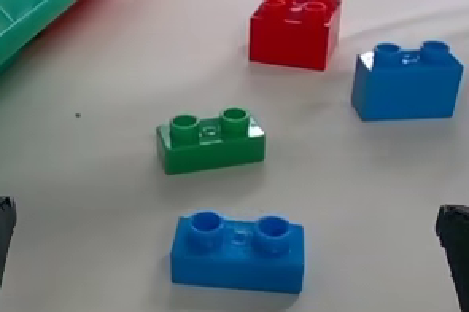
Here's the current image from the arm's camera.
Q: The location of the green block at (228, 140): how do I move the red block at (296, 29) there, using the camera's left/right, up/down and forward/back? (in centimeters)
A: 3.2 left, 4.9 down, 5.4 back
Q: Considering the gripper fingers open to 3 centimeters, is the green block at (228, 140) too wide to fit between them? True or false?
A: false
